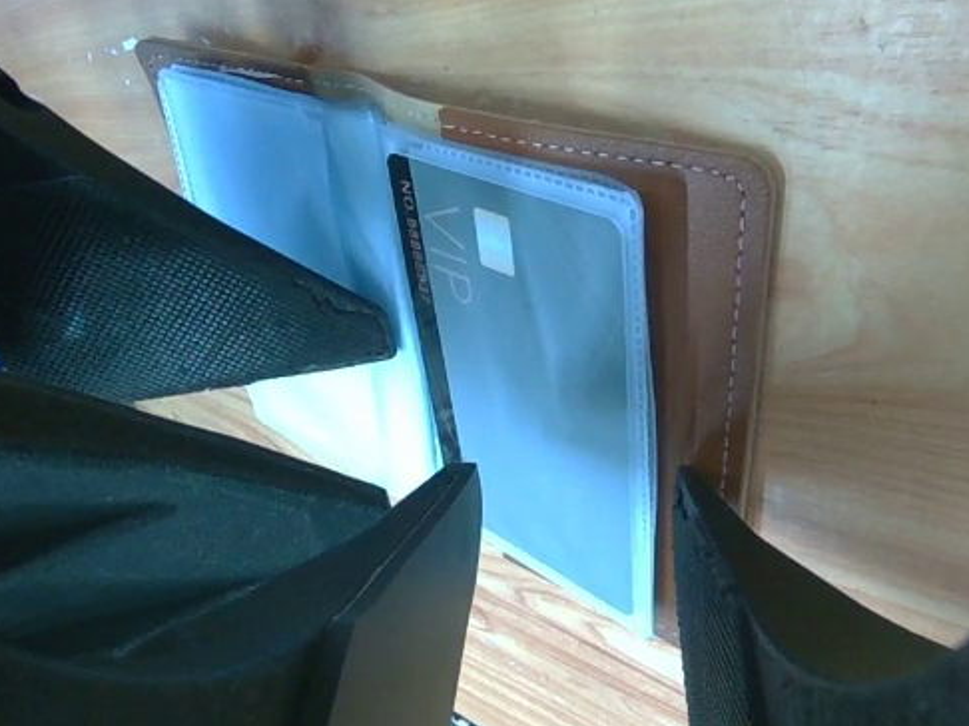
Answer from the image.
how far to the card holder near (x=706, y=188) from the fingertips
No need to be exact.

That's about 2 inches.

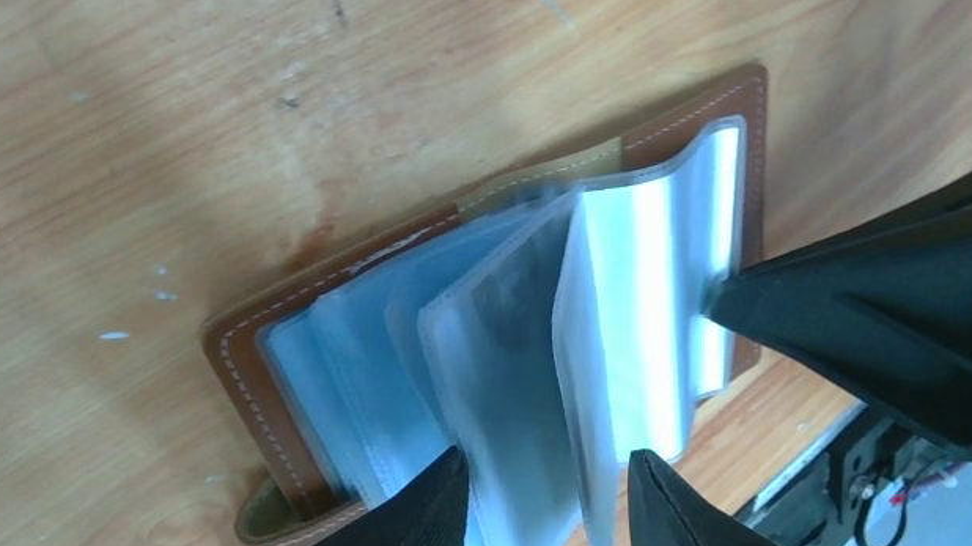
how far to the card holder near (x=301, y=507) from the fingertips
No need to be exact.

That's about 2 inches.

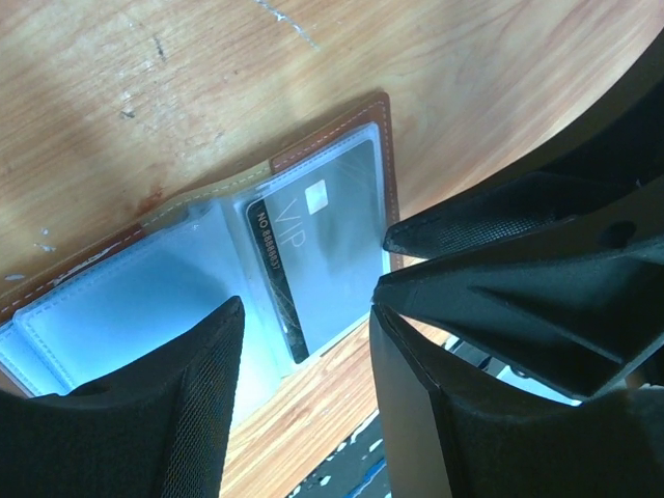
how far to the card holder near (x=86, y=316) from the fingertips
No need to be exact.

That's about 3 inches.

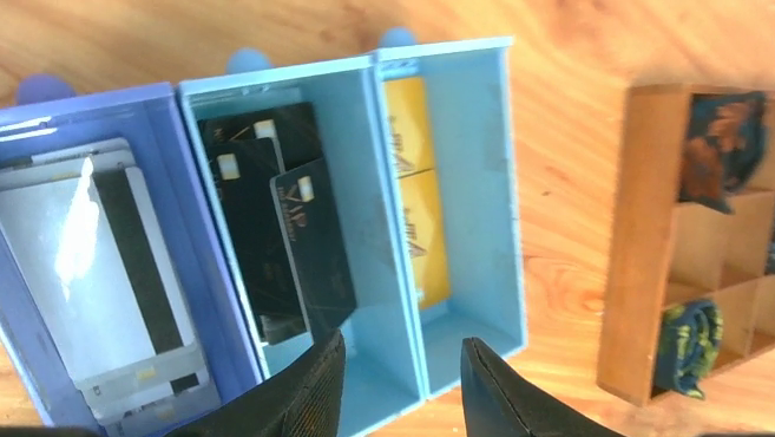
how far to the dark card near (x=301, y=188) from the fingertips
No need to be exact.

That's about 5 inches.

